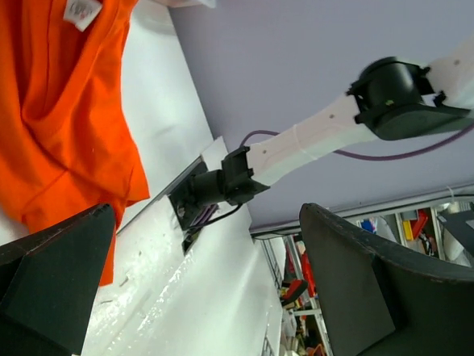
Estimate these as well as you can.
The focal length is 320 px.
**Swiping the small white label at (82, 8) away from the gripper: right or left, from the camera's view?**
left

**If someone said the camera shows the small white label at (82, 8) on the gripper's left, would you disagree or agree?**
agree

